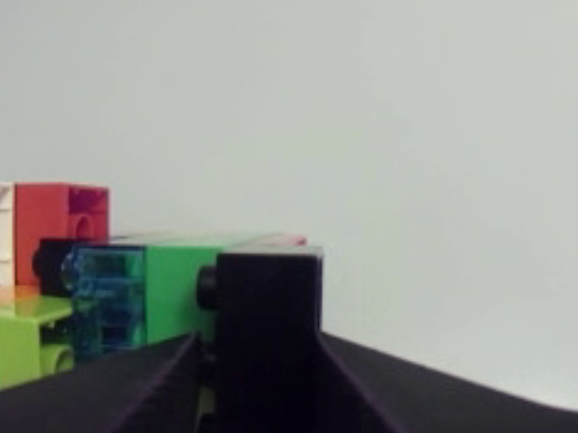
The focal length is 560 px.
Q1. Could you figure out which of the point at (x=202, y=114) and the point at (x=134, y=276) is farther away?
A1. The point at (x=202, y=114)

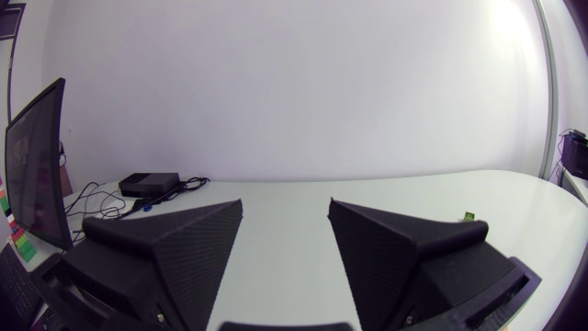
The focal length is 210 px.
Q2. Could you figure out which of the point at (x=316, y=297) and the point at (x=299, y=75) is farther away?
A2. The point at (x=299, y=75)

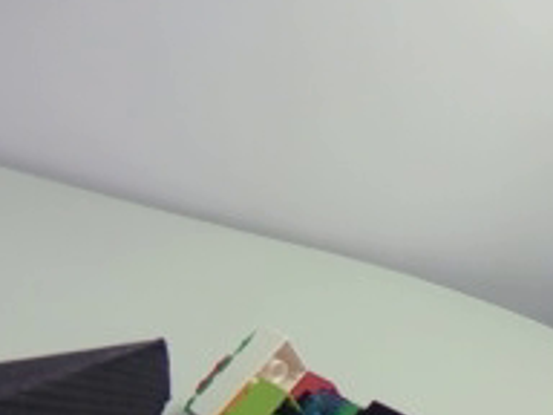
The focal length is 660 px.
Q3. Could you figure out which of the point at (x=240, y=246) and the point at (x=254, y=347) is farther away?
A3. The point at (x=240, y=246)

